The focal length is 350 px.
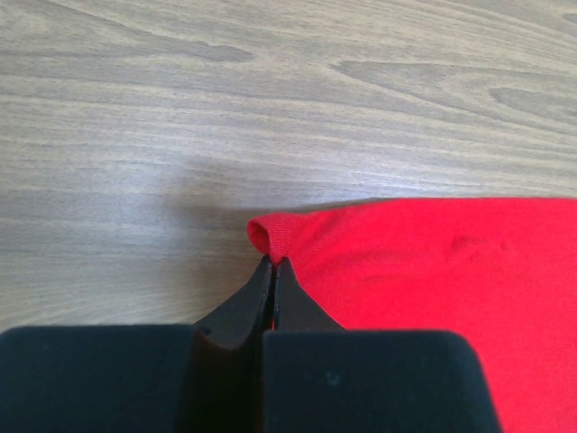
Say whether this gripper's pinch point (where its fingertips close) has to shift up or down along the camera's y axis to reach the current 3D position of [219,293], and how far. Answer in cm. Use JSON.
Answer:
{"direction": "down", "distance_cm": 2.5}

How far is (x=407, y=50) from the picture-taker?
23.6 cm

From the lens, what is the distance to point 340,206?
22.8 cm

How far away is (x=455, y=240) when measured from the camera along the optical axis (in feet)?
0.802

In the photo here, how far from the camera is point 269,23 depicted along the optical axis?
21.2 cm

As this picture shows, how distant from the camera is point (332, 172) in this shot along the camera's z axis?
226 millimetres

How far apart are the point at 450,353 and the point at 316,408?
0.044 feet

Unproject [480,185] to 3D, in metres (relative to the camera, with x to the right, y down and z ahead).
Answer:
(0.138, -0.026, 0.256)

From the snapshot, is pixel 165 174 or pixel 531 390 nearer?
pixel 165 174

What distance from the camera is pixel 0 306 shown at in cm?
18.2

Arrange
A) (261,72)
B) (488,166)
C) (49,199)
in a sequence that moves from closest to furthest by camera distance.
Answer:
(49,199)
(261,72)
(488,166)

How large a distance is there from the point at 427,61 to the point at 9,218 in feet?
0.886

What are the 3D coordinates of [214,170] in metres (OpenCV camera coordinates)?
(-0.045, -0.029, 0.207)

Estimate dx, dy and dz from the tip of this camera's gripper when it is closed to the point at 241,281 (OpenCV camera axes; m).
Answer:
(-0.024, 0.018, 0.064)

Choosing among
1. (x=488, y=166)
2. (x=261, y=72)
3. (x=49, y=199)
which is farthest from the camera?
(x=488, y=166)

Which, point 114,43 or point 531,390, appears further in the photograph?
point 531,390

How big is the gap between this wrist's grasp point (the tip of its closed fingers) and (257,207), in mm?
72

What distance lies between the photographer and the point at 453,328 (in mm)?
249

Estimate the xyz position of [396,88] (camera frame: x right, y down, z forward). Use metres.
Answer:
(0.070, -0.088, 0.235)

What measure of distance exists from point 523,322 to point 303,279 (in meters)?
0.183

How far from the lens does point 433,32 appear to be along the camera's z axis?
0.241 metres

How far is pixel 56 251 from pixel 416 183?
22.2 cm

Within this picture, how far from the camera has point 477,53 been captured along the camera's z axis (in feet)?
0.822

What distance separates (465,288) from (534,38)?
19.5cm

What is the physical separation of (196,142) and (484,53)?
214 mm

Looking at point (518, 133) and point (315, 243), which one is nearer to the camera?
point (315, 243)

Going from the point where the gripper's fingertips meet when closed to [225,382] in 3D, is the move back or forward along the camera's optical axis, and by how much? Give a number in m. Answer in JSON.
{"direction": "back", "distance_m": 0.098}
